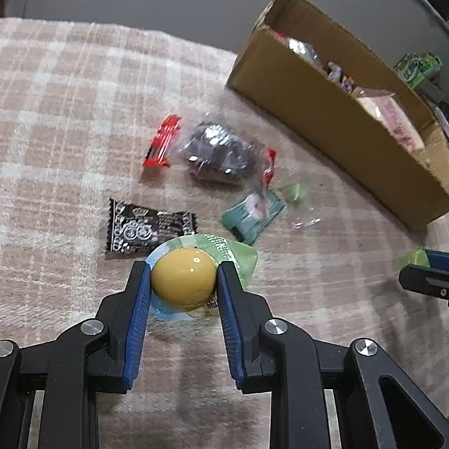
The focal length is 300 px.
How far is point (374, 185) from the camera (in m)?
0.24
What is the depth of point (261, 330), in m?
0.07
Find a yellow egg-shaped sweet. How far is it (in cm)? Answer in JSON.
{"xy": [185, 274], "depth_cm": 11.0}
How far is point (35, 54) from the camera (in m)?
0.19
